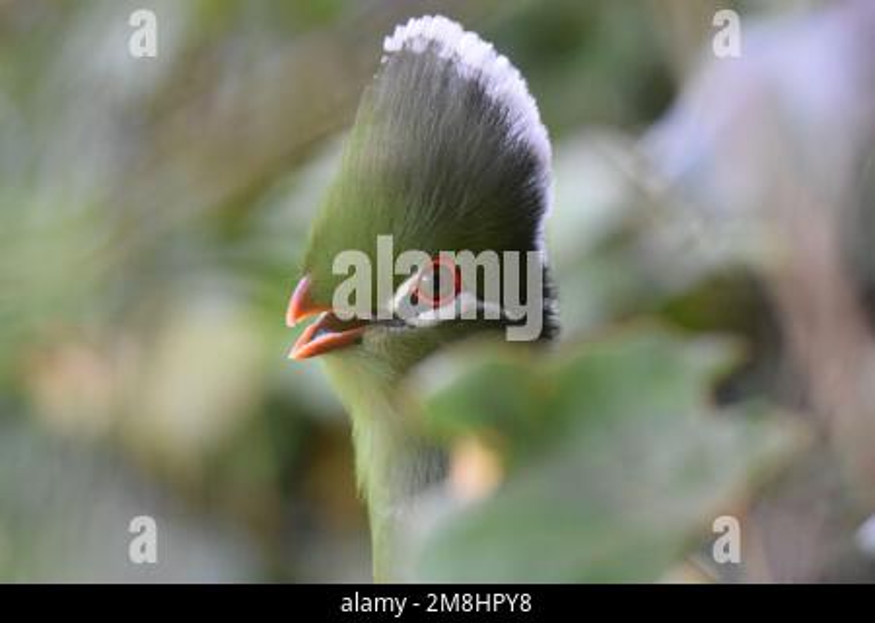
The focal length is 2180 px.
From the viewpoint of this shot, is the green turaco bird at column 426, row 201 under 10 inches away? (Y/N)
=> N
how far away is pixel column 660, row 470 from the camera in this shot
Tell me briefly.
=> Depth: 14.5 inches.
Tell me how far into the scene pixel column 673, row 440 sits, measured from the camera. Tell me briefly.
=> About 14.5 inches.
